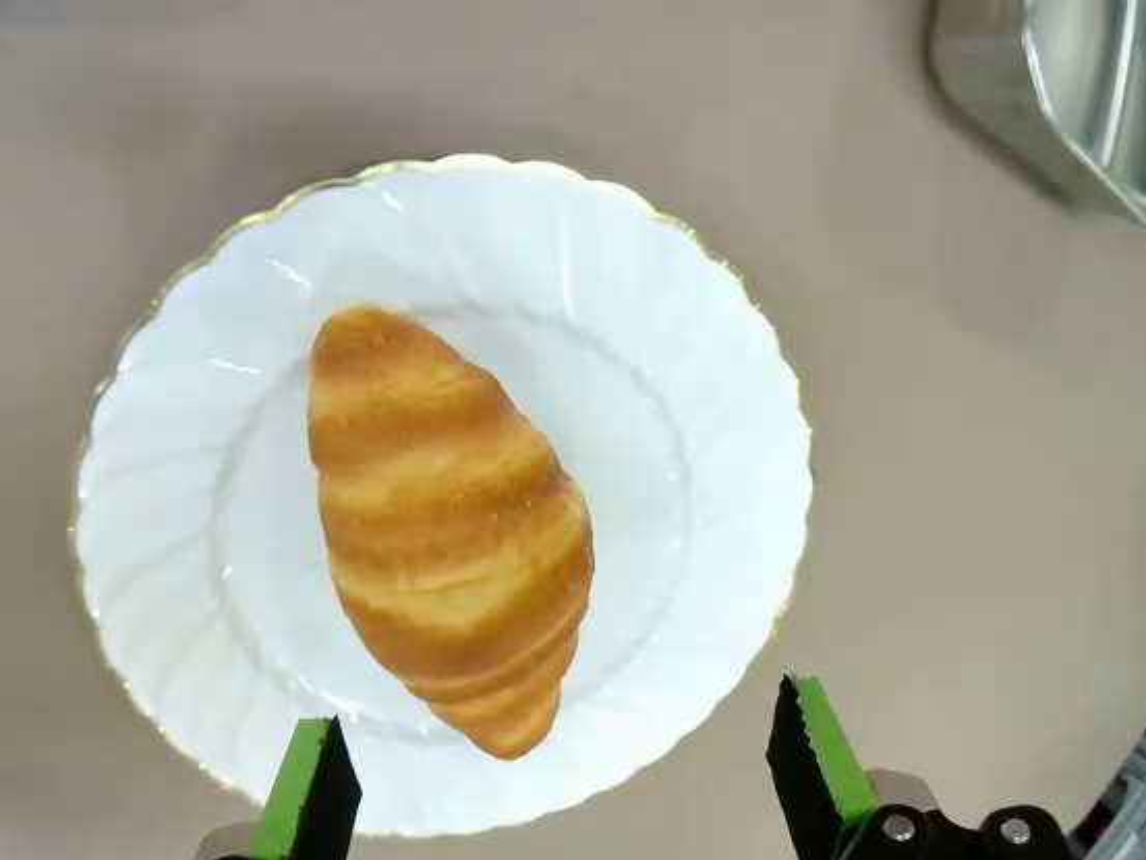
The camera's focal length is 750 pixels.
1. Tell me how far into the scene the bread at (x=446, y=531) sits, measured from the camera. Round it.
Its depth is about 17 centimeters.
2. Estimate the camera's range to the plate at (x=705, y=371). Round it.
Depth: 21 centimeters.
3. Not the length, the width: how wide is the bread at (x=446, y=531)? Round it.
Approximately 7 centimeters.
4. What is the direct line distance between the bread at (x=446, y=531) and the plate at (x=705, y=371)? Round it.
9 centimeters or so.
